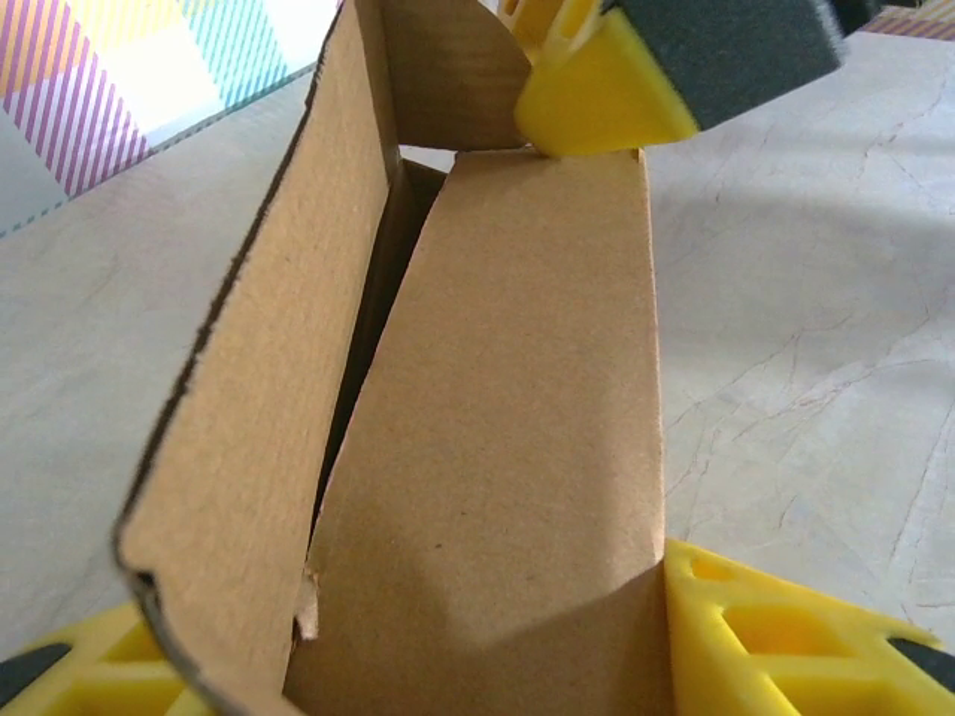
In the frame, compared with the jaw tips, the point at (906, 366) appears higher.
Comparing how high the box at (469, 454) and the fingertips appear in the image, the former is higher.
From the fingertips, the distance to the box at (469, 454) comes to 2.2cm.
